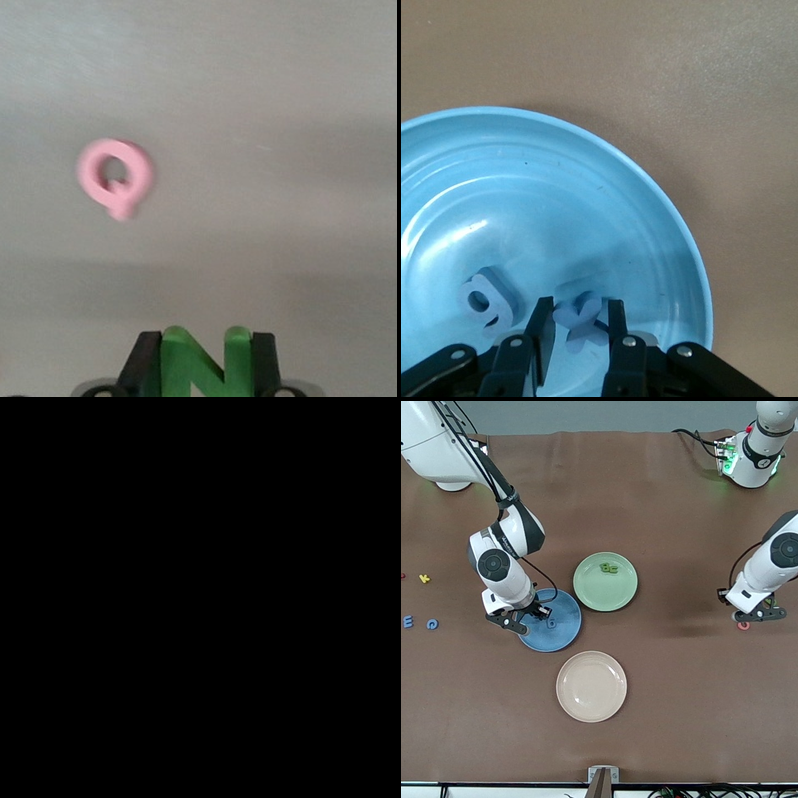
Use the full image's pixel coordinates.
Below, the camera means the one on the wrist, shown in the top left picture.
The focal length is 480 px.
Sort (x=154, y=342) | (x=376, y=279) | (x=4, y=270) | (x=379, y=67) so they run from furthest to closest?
(x=4, y=270) > (x=376, y=279) > (x=379, y=67) > (x=154, y=342)

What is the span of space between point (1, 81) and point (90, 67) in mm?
46

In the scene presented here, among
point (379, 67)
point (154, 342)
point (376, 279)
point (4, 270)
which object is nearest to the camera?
point (154, 342)

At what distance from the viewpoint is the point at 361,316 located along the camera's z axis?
0.242 m

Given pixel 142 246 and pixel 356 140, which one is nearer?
pixel 356 140

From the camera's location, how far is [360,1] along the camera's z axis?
0.210 meters

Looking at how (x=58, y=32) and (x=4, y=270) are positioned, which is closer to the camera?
(x=58, y=32)

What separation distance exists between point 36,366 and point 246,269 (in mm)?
133

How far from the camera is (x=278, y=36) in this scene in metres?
0.219

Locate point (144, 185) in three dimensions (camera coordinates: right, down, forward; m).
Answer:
(-0.026, -0.006, 0.236)

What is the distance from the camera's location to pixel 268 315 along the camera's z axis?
24.9 cm

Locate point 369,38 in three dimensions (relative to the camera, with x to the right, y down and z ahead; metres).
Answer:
(0.079, -0.074, 0.213)

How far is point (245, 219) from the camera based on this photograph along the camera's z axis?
9.43 inches

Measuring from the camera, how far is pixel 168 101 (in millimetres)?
232

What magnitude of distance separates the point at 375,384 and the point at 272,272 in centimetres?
8.5

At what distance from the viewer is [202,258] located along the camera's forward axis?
24.7 cm

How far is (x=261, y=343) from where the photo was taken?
150 mm

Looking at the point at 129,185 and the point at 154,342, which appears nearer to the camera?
the point at 154,342

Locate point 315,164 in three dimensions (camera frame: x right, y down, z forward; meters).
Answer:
(0.057, -0.017, 0.229)

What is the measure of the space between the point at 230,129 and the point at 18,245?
12.8cm

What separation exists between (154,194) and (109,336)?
3.30 inches

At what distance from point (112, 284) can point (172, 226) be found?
4.7cm

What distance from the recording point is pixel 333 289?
0.792 ft
